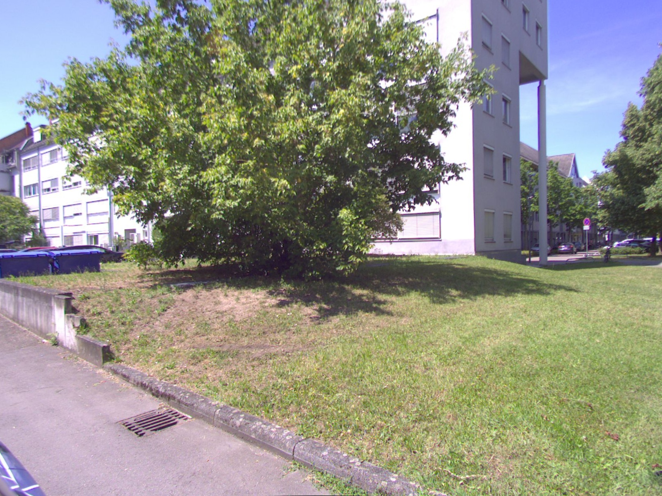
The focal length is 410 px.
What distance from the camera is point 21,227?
42.8m

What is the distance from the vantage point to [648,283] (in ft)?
41.5

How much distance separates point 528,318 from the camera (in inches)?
235

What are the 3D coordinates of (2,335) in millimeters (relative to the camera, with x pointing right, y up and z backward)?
(-5708, -1476, -7095)

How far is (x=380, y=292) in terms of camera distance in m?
7.38

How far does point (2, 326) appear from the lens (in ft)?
25.6

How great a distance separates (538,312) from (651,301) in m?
3.17

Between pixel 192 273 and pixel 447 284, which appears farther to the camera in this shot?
pixel 192 273

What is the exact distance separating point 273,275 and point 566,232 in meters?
80.2

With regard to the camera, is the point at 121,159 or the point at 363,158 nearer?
the point at 363,158

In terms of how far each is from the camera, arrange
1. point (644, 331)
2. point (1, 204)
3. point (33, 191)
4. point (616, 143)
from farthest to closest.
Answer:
point (33, 191)
point (1, 204)
point (616, 143)
point (644, 331)

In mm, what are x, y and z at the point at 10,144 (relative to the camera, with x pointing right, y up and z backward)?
(-47092, 14848, -59924)

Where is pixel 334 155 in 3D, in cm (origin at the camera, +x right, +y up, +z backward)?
(7, 195, -895)

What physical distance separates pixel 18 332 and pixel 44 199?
155 ft

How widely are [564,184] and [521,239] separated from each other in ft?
119

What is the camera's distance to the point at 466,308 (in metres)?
6.42

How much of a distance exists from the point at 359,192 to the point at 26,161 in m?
54.9

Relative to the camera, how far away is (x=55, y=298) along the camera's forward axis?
20.7ft

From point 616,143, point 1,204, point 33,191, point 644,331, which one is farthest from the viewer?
point 33,191

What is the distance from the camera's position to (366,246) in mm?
7116

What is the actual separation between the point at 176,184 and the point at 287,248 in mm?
3321

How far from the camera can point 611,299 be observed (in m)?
7.67

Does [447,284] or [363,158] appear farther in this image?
[447,284]
